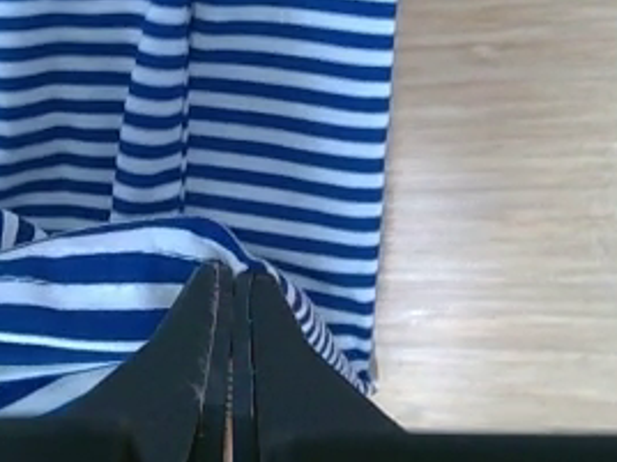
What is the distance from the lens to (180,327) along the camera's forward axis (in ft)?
0.366

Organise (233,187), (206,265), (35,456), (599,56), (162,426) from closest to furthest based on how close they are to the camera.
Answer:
(35,456)
(162,426)
(206,265)
(599,56)
(233,187)

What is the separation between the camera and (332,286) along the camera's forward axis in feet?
0.992

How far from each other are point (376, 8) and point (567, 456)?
0.247 m

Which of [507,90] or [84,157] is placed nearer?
[507,90]

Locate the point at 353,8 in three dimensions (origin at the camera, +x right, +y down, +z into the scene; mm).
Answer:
(13, -68, 271)

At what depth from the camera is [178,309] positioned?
120mm

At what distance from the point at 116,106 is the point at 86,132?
1.4 centimetres

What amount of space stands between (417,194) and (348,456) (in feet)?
0.860

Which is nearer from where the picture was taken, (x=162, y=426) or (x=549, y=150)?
(x=162, y=426)

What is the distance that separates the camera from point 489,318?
0.302m

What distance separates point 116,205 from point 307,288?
6.9 cm

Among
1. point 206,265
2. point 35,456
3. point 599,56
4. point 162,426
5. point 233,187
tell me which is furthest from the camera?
point 233,187

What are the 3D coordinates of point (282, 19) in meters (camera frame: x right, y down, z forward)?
(-0.008, -0.066, 0.275)

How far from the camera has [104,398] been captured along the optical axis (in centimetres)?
8.9

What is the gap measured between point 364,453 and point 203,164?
266 millimetres

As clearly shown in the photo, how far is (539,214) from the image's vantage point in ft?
0.948

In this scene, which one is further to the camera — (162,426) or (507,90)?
(507,90)

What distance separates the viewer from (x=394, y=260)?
11.89 inches

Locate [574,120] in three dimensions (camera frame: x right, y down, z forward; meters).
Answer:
(0.081, -0.034, 0.278)

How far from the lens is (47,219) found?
308mm

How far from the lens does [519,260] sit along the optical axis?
0.295 meters

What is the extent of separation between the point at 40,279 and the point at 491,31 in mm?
170
